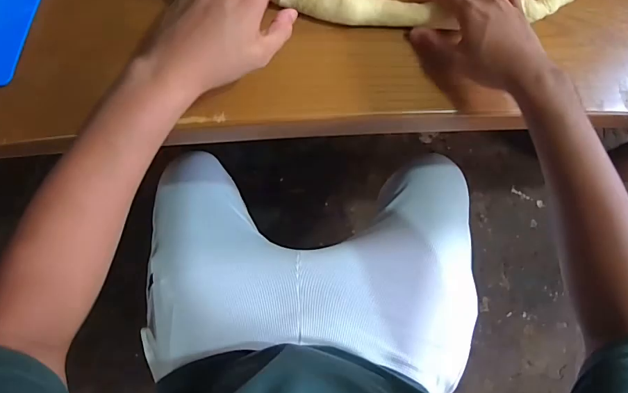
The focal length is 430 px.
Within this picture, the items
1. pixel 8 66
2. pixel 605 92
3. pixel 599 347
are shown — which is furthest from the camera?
pixel 605 92

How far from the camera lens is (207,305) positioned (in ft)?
1.79

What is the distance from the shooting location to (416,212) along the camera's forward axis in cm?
63.0

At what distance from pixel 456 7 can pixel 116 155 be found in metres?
0.33

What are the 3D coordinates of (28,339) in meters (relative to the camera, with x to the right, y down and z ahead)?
(-0.199, 0.105, 0.241)

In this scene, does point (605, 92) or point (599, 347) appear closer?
point (599, 347)

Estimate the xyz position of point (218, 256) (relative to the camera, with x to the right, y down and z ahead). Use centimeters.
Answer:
(-13.3, 8.5, 58.3)

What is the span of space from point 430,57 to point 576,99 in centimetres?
15.1

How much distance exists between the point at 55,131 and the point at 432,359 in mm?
530

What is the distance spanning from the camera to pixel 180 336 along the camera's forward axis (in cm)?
52.9

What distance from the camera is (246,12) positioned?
0.30 m

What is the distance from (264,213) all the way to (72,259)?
84.7 cm

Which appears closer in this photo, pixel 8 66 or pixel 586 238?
pixel 586 238

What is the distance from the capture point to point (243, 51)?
1.025 ft

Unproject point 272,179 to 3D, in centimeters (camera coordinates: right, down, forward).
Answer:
(-10.9, -4.4, 112.2)

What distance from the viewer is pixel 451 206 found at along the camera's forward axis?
25.39 inches

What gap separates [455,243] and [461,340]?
0.483 feet

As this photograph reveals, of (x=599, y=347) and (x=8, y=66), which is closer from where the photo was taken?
(x=599, y=347)

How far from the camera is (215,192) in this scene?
658mm

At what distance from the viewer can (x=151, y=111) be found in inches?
11.35

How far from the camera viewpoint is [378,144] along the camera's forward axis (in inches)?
47.70

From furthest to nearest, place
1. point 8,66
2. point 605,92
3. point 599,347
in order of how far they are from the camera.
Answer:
point 605,92 > point 8,66 > point 599,347

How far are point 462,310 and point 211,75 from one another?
0.51m
